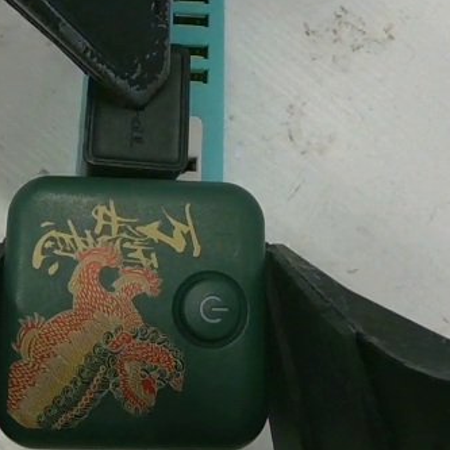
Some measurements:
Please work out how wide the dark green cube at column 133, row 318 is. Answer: 5.4 centimetres
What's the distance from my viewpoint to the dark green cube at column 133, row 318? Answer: 11.8 centimetres
